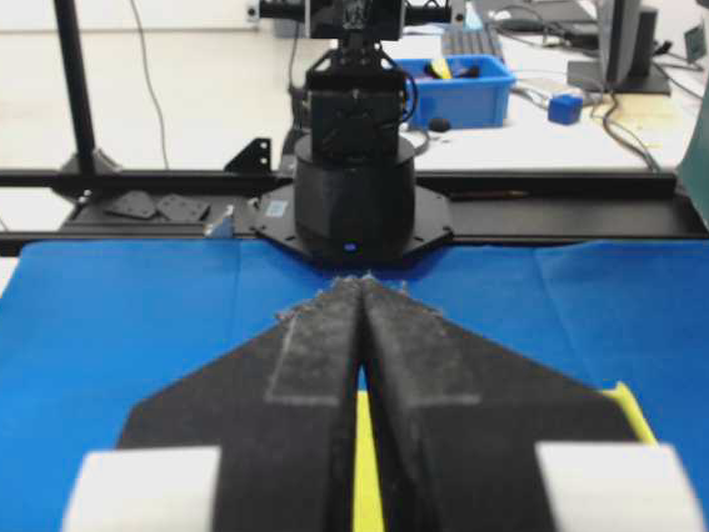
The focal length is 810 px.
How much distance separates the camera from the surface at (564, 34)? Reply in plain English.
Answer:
Close to 56.7 inches.
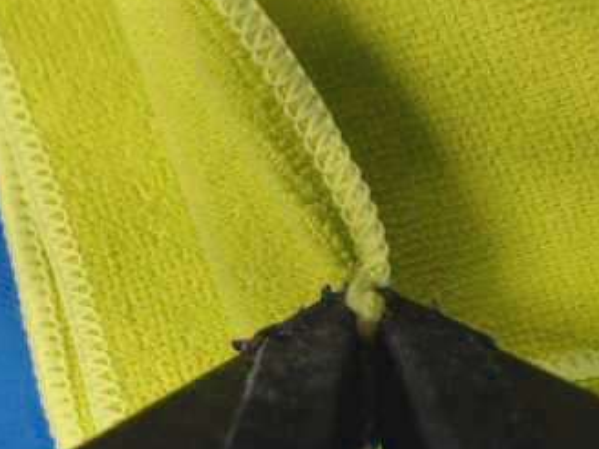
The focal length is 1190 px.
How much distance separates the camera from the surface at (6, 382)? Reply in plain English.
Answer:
Close to 8.9 inches.
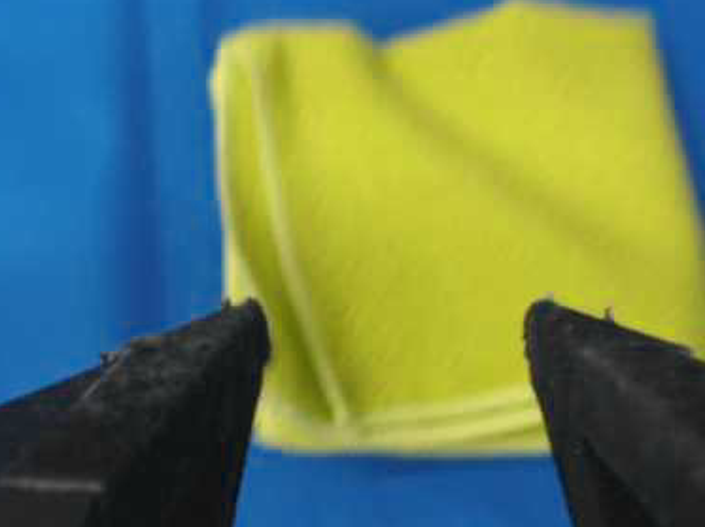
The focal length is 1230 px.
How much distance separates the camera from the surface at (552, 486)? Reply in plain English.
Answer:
Close to 14.2 inches.
